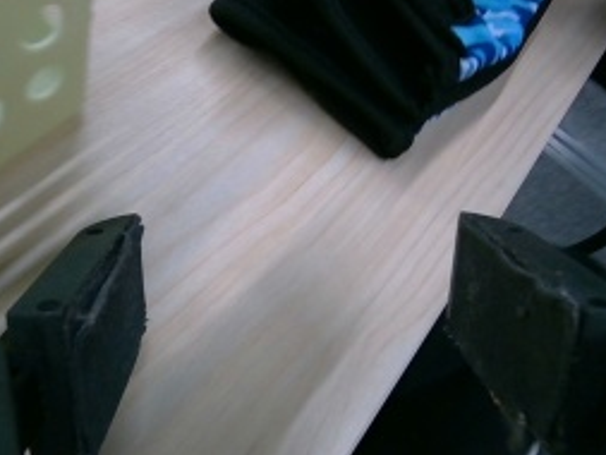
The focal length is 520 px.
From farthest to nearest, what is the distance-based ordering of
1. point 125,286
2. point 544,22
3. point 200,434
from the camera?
point 544,22
point 200,434
point 125,286

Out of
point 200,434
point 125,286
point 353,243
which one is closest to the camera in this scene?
point 125,286

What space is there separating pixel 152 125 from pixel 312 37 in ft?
0.181

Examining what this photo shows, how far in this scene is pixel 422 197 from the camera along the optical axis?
156 mm

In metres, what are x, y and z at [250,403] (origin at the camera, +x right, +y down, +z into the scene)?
(-0.012, 0.038, 0.114)

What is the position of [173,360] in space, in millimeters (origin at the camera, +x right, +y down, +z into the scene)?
(-28, 29, 111)

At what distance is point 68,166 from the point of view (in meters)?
0.120

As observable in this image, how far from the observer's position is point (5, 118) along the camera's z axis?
99mm

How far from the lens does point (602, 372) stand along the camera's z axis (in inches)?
2.75

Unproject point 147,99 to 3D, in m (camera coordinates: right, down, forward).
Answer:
(-0.042, -0.035, 0.136)

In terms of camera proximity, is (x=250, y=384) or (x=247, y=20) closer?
(x=250, y=384)

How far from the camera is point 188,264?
12.1 cm

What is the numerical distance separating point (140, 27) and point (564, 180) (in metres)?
1.440

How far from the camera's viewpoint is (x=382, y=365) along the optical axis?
0.129 meters

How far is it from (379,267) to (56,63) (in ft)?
0.301

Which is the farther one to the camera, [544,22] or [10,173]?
[544,22]

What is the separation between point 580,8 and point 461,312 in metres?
0.199

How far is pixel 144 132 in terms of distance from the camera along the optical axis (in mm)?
131

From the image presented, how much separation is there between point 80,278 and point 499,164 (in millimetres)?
144

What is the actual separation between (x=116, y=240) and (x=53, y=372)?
0.079 ft

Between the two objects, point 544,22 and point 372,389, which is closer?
point 372,389

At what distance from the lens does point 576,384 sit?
70 mm

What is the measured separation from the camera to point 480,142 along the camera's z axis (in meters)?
0.175
